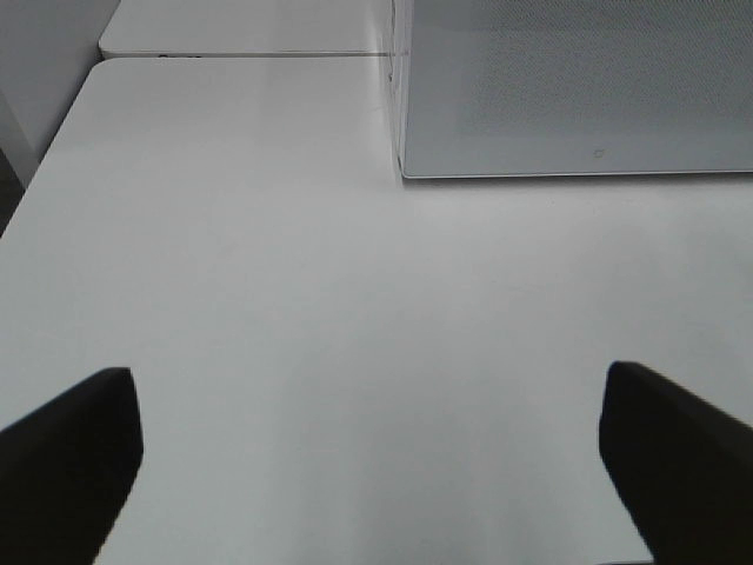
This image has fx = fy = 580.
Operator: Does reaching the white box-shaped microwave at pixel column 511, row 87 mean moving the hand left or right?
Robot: Should be right.
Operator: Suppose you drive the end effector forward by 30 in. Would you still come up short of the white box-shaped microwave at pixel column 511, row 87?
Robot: no
